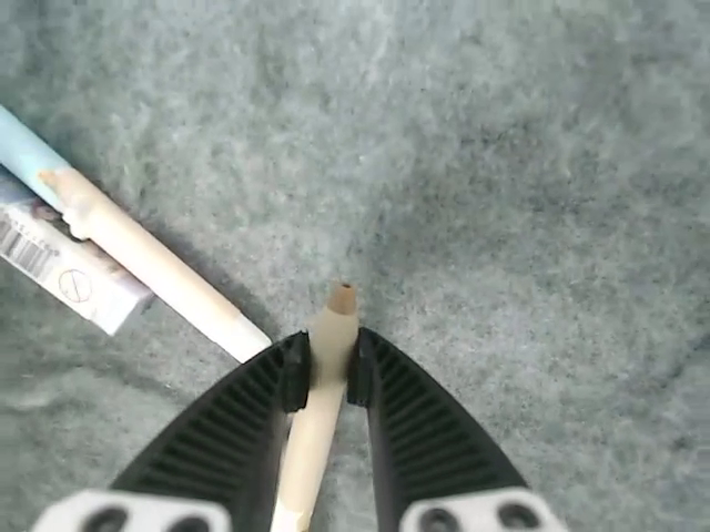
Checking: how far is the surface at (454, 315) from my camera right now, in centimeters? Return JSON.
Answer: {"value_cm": 15.3}
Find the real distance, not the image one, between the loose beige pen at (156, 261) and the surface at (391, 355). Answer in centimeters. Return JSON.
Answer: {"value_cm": 7.6}
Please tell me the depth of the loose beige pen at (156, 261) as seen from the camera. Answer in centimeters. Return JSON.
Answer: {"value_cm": 14.7}
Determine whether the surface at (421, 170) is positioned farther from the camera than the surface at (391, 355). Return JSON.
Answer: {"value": true}
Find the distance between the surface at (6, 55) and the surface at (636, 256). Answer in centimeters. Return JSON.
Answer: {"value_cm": 19.3}
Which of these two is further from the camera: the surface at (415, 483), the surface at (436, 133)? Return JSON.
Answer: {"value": "surface at (436, 133)"}
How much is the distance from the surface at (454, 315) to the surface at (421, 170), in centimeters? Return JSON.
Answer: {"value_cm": 4.5}
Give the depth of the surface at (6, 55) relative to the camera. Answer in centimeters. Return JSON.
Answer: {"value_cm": 14.5}
